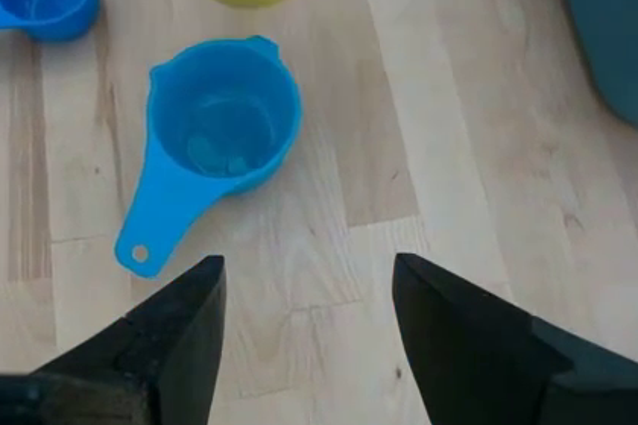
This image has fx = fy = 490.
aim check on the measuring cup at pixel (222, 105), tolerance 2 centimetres no
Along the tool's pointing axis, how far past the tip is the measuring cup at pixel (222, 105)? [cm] 22.9 centimetres
